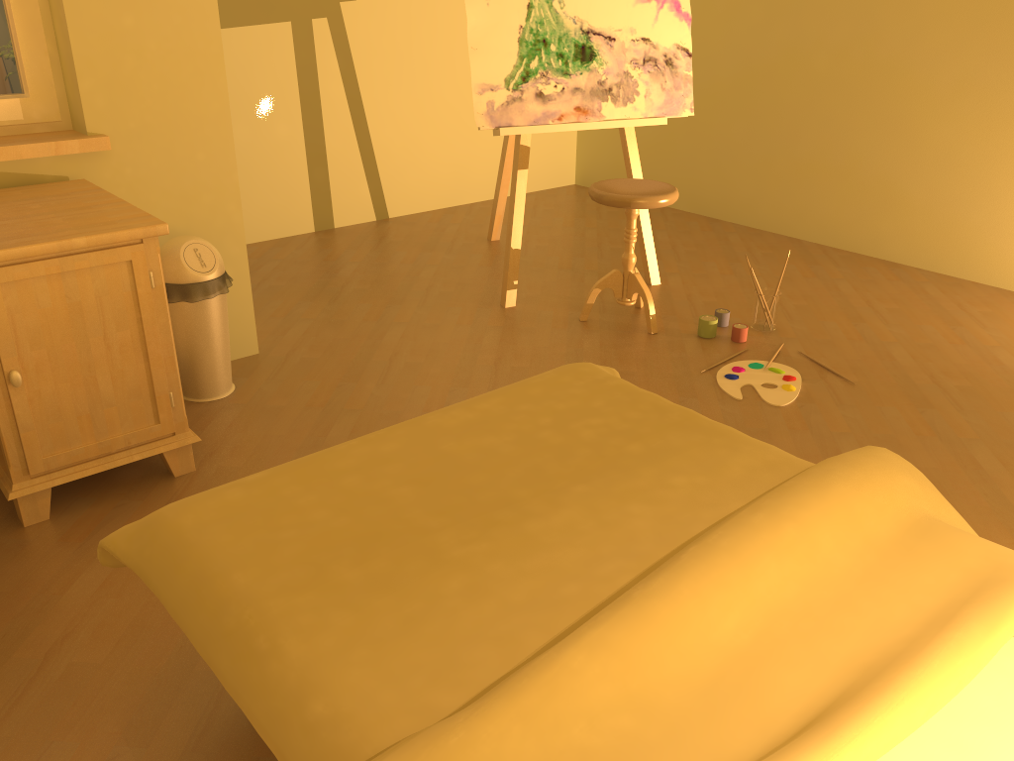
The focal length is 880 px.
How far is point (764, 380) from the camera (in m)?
3.090
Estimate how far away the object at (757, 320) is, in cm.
353.4
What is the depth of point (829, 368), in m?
3.205
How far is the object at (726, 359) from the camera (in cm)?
325.8
